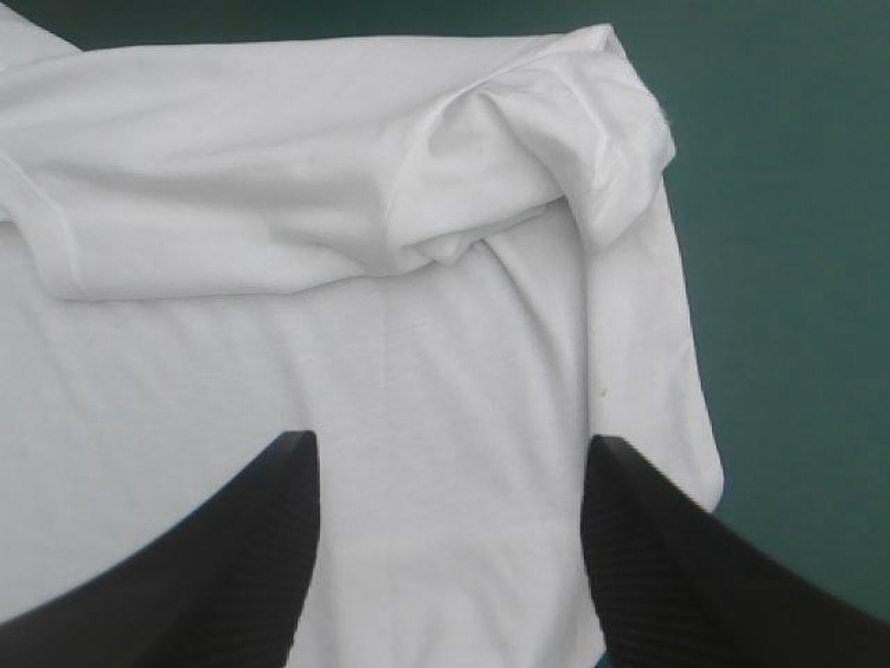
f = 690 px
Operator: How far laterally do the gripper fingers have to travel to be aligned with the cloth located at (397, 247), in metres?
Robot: left 0.02 meters
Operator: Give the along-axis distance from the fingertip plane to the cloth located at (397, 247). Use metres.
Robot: roughly 0.19 meters
